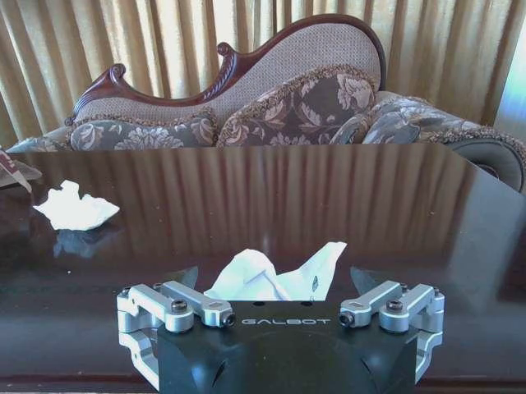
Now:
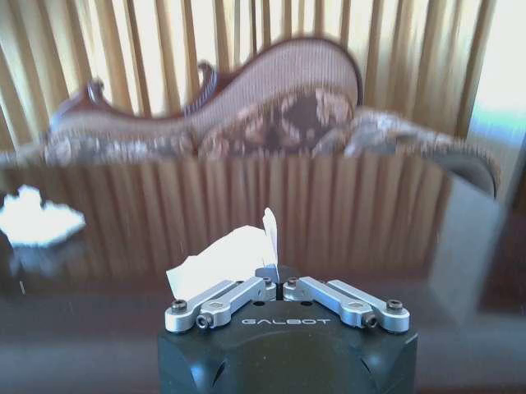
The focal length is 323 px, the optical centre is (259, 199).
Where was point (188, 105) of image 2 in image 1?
[208, 88]
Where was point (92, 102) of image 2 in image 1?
[114, 87]
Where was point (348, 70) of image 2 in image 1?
[371, 52]
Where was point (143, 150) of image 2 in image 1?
[164, 135]
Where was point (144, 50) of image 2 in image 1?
[164, 34]
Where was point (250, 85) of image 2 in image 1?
[270, 69]
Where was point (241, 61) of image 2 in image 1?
[261, 43]
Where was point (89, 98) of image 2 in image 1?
[111, 83]
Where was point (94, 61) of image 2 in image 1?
[115, 46]
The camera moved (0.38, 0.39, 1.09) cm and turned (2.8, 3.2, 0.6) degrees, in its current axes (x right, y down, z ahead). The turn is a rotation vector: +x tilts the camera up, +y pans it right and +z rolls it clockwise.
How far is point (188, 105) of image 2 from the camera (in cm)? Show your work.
Same point in image 1: (208, 88)
Lens distortion: small
Corrected for the turn = (208, 88) rotated by (-2.8, -3.2, -0.6) degrees = (189, 105)
Shift in x = 189 − 188 = 1 px, too small to triangulate
Depth by eye ≈ 170.0 cm
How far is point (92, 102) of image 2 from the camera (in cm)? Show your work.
Same point in image 1: (114, 87)
Lens distortion: small
Corrected for the turn = (114, 87) rotated by (-2.8, -3.2, -0.6) degrees = (93, 103)
Shift in x = 93 − 92 = 1 px, too small to triangulate
Depth by eye ≈ 166.0 cm
